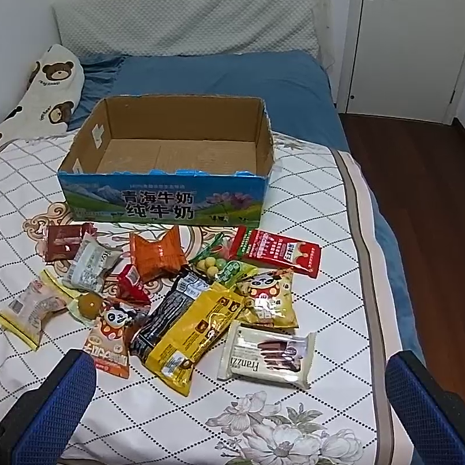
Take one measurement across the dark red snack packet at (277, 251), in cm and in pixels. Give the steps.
Actual size ≈ 13.8 cm
Endpoints: (232, 240), (319, 262)
Size in the image = √((319 − 232)² + (262 − 240)²) = 90 px
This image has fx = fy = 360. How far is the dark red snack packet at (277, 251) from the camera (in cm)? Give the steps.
Distance from the camera = focal length × actual size ÷ size in the image = 360 × 13.8 ÷ 90 = 55.2 cm
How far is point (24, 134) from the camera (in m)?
1.269
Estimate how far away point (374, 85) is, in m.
2.018
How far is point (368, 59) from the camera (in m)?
1.878
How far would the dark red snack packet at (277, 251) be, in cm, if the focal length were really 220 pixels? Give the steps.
Distance from the camera = focal length × actual size ÷ size in the image = 220 × 13.8 ÷ 90 = 33.7 cm
